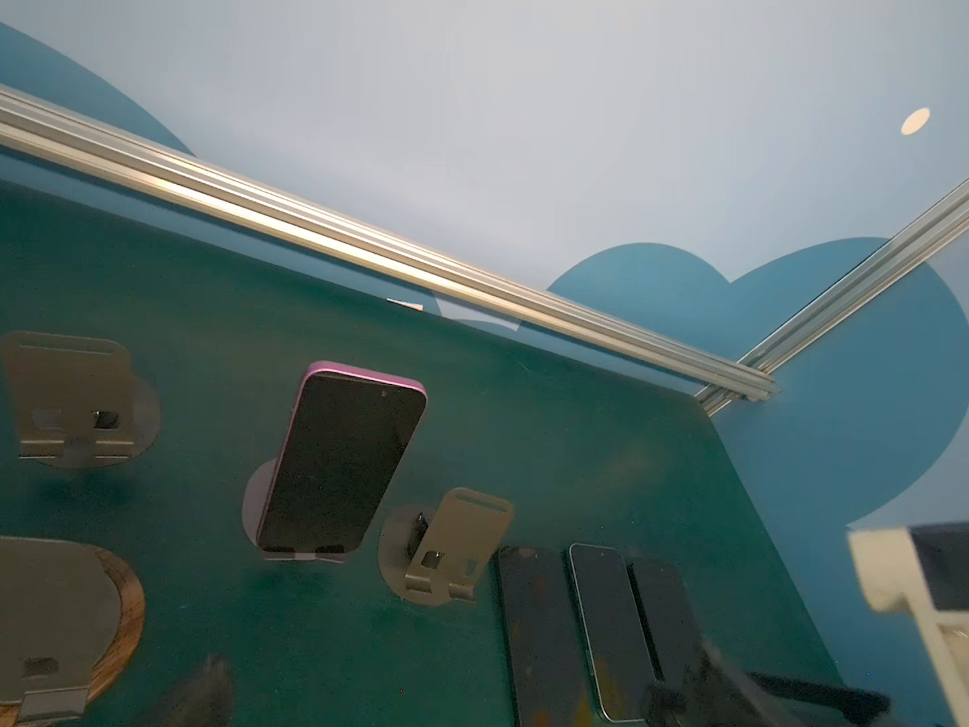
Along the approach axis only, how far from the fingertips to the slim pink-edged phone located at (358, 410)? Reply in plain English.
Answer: Only counting the approach direction, the slim pink-edged phone is forward of the fingertip plane by 15.8 cm.
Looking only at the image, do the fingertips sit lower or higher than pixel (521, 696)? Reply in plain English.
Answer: In the image, the fingertips appear higher than pixel (521, 696).
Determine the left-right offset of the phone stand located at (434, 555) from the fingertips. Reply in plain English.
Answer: The side-to-side move that centers the gripper on the phone stand located at (434, 555) is 1.5 cm left.
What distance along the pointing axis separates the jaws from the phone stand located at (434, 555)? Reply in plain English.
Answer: For the fingertips to be even with the phone stand located at (434, 555), the arm must advance 19.1 cm.
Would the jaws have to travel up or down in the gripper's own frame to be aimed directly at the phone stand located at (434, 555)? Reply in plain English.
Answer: In the end effector's frame, the vertical direction toward the phone stand located at (434, 555) is down.
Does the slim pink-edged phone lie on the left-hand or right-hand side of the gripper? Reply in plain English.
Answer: Measured against the claw, the slim pink-edged phone lies left.
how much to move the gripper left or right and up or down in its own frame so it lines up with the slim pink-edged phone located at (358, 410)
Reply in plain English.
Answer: The sideways and vertical offset from the gripper's axis to the slim pink-edged phone located at (358, 410) is 5.2 cm left and 2.1 cm down.
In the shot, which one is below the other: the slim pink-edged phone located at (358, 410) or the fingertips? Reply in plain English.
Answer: In the shot, the fingertips are below the slim pink-edged phone located at (358, 410).
